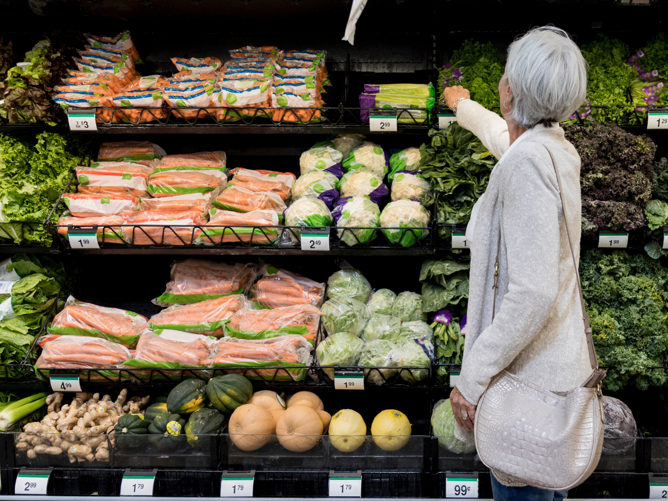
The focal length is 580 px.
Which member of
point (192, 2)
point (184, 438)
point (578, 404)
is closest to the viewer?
point (578, 404)

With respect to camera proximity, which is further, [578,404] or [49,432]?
[49,432]

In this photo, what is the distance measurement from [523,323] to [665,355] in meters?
1.36

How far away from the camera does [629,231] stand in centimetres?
233

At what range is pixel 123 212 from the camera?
2.61m

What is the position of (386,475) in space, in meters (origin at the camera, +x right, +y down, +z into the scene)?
(0.21, 0.88, 2.27)

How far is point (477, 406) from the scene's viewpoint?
157 centimetres

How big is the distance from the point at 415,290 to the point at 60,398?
174 centimetres

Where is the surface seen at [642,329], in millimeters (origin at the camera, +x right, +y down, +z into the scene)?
(1268, 324, 2359)

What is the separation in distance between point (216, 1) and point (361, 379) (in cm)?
180

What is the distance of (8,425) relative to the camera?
8.24 feet

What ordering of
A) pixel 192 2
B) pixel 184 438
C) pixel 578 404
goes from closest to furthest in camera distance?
pixel 578 404 → pixel 184 438 → pixel 192 2

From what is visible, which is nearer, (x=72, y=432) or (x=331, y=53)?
(x=72, y=432)

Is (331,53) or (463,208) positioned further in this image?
(331,53)

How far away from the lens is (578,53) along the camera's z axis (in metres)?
1.46

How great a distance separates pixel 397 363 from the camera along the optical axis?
235 cm

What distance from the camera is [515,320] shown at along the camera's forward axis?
1.42 metres

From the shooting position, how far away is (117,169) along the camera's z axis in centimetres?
275

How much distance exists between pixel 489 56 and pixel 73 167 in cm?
198

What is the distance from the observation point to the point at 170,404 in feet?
7.84

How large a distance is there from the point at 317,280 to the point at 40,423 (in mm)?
1400

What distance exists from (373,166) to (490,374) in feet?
4.80

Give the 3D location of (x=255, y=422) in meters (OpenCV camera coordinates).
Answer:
(-0.30, 0.66, 2.24)
